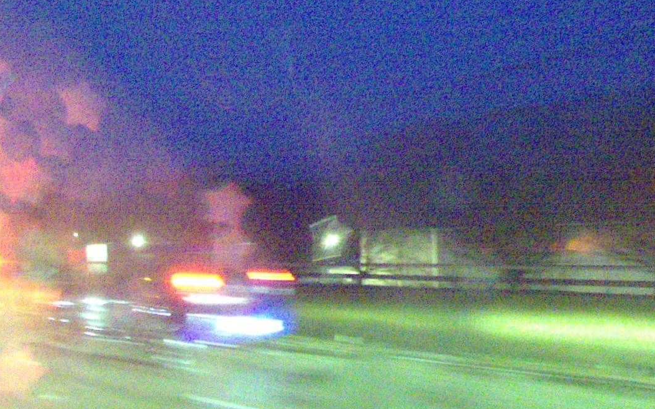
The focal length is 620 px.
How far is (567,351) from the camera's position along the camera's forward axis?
7303 mm

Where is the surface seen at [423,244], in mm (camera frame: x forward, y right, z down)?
(60310, 9058, 3817)

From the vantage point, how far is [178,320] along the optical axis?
717cm

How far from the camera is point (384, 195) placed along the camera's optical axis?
141 ft

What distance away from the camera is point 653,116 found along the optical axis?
31.7m

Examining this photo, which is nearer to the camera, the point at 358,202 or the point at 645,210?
the point at 645,210

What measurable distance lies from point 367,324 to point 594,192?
28702 mm

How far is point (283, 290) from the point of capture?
7.57 metres

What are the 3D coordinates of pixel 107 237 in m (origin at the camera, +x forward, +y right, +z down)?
(72.99, -26.72, 3.84)

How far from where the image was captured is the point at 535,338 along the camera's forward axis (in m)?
7.52

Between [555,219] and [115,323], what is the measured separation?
29068 mm

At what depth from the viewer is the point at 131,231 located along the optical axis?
73.1m

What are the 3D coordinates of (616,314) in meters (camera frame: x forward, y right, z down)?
(7.10, 3.15, 1.19)

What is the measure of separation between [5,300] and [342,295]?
9.98 meters

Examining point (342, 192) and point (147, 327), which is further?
point (342, 192)

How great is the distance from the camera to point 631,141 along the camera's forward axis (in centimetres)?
3089

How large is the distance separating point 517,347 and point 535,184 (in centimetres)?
2966

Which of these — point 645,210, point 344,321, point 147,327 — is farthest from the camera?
point 645,210

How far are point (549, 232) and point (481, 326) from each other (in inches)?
1159

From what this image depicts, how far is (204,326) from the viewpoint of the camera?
691 centimetres

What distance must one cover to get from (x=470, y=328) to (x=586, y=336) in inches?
53.3

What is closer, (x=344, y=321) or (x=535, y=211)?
(x=344, y=321)

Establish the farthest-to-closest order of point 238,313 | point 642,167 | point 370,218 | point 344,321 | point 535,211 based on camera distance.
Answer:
point 370,218 → point 535,211 → point 642,167 → point 344,321 → point 238,313
